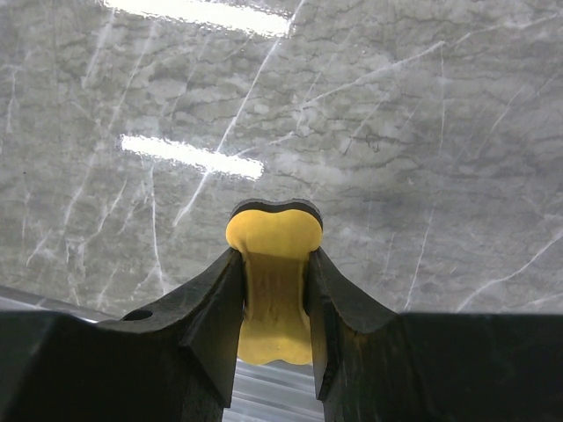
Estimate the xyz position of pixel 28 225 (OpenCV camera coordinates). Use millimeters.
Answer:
(-224, 14, 295)

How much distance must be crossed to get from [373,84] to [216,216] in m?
0.146

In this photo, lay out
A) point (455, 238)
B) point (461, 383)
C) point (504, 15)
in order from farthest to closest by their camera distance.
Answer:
point (455, 238) > point (504, 15) > point (461, 383)

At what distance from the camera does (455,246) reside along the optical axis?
9.78 inches

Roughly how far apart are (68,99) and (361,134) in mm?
213

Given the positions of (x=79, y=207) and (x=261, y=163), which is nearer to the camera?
(x=261, y=163)

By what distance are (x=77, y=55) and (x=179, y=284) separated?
188 millimetres

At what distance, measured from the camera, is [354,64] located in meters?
0.217

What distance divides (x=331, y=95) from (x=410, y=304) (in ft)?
0.554

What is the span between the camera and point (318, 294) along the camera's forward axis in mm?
93

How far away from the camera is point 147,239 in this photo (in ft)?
0.927

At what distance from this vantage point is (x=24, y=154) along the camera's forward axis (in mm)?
272

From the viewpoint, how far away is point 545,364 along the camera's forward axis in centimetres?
3.3

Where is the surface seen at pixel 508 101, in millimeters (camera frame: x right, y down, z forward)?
(137, -67, 212)

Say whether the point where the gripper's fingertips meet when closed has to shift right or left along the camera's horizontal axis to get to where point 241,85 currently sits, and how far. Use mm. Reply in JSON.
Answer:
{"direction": "left", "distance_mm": 26}

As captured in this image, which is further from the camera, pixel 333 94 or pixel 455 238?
pixel 455 238

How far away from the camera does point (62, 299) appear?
0.318m

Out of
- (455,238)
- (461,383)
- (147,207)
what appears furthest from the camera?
(147,207)

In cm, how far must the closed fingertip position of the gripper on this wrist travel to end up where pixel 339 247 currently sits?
12.0

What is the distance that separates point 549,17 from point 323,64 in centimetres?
13.0

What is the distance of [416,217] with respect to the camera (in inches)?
9.65

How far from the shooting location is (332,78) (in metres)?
0.222

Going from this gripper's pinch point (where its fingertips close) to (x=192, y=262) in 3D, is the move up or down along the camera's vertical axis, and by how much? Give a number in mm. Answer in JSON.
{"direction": "down", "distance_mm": 25}

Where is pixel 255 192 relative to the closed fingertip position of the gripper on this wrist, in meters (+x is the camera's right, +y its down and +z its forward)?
(-0.019, -0.030, 0.107)

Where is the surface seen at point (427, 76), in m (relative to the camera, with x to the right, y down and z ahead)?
(0.086, -0.082, 0.214)

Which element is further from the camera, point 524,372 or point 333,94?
point 333,94

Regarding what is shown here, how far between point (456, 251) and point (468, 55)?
13.1 centimetres
